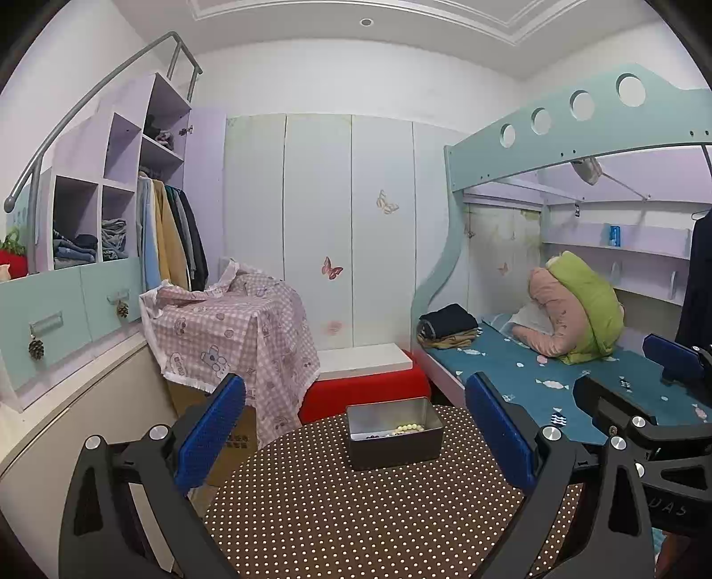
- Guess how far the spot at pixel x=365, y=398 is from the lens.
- Roughly 1.41 m.
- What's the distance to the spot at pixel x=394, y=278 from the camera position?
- Roughly 1.70 m.
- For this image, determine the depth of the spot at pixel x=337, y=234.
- Roughly 1.59 m.
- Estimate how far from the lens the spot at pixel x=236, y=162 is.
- Roughly 1.38 m.
